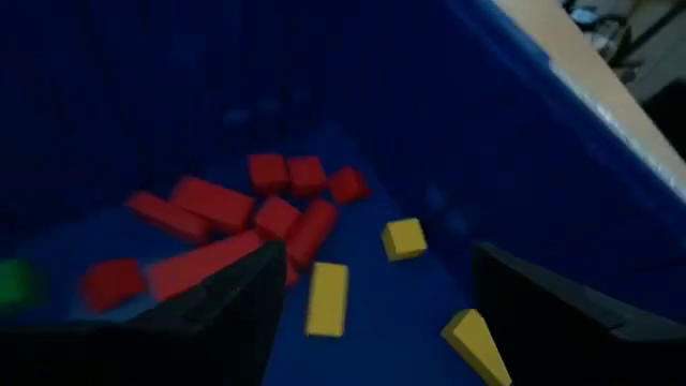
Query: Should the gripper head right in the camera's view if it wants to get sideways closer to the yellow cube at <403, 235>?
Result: Yes.
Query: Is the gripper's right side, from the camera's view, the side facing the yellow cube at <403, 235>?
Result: Yes.
